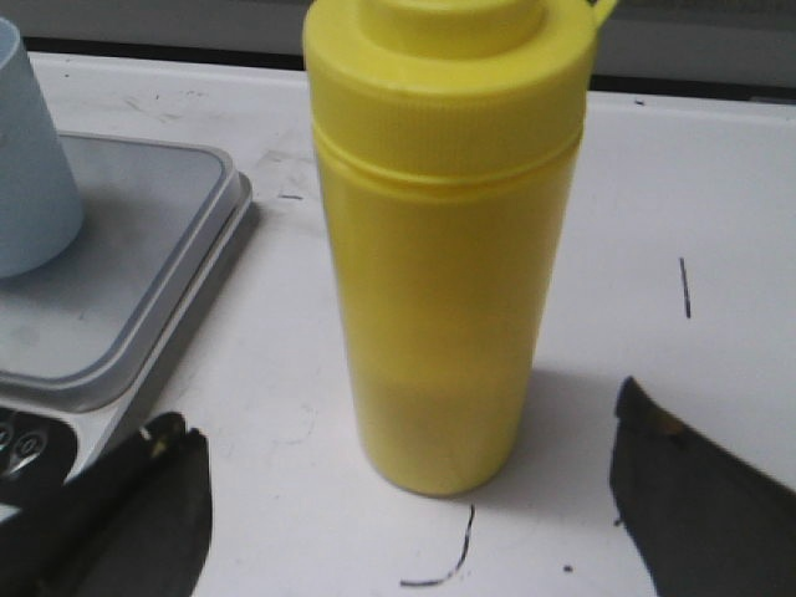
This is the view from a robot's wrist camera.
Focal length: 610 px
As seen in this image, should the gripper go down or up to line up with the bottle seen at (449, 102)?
up
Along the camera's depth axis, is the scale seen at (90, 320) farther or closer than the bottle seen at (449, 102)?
farther
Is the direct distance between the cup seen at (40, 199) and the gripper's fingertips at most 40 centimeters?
yes
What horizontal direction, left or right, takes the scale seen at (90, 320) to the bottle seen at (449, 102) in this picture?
right
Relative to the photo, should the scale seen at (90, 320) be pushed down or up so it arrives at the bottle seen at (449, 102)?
up
